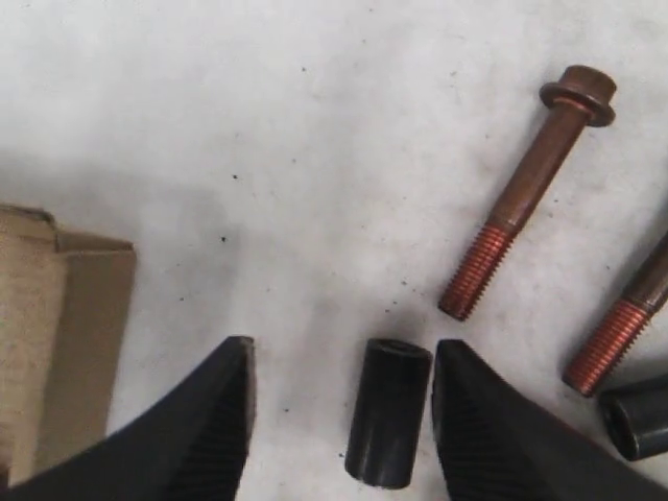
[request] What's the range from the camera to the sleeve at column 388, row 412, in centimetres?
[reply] The camera is 13.2 cm from the sleeve at column 388, row 412.
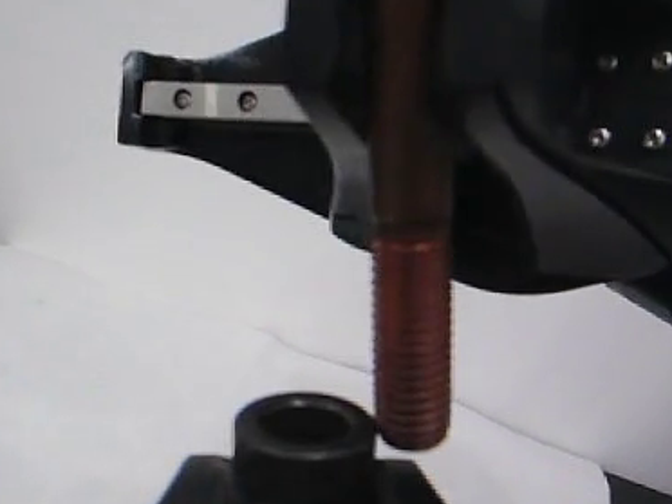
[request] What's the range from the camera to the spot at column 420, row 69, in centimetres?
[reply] The camera is 9.0 cm from the spot at column 420, row 69.
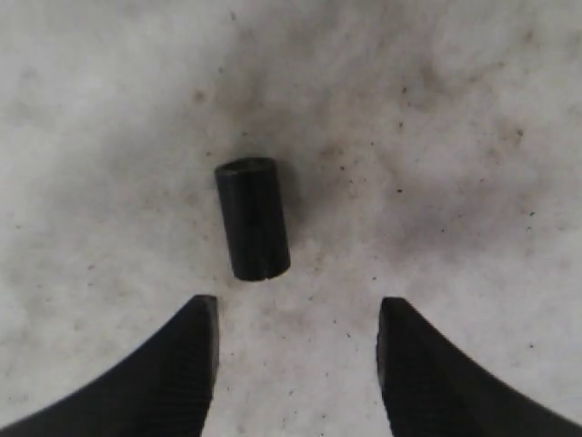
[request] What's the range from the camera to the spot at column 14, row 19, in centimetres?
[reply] The camera is 12.3 cm from the spot at column 14, row 19.
